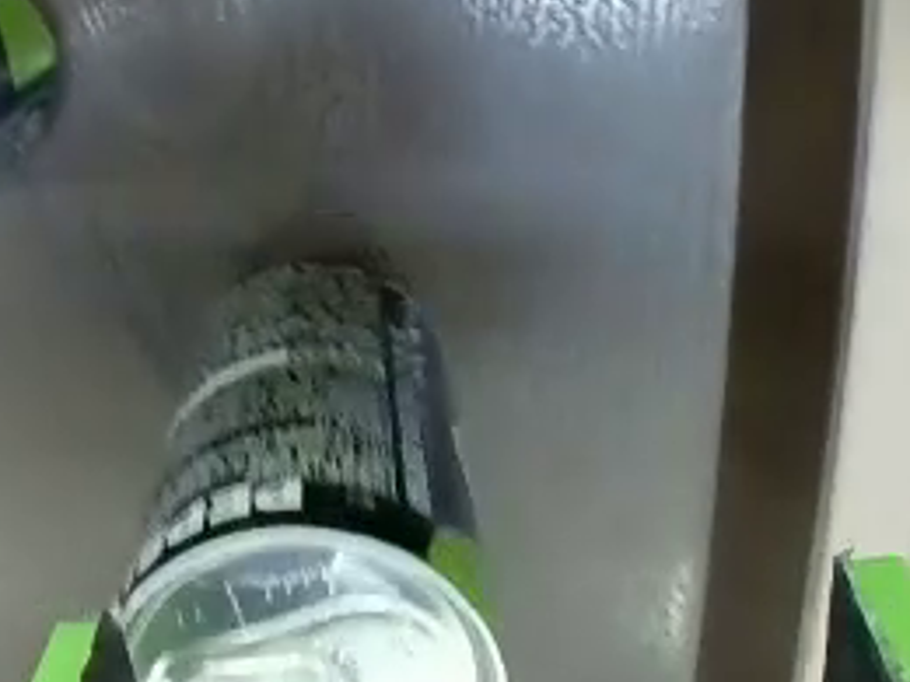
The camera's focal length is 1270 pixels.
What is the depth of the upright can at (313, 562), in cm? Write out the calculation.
Physical size: about 4.5 cm
Edges: (116, 601), (470, 532)
Size in pixels = sqrt((470 - 116)^2 + (601 - 532)^2) = 361 px
Distance = focal length * physical size / size in pixels = 1270 * 4.5 / 361 = 15.8 cm
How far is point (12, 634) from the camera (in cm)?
28.3
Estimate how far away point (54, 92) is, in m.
0.25
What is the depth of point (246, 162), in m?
0.25
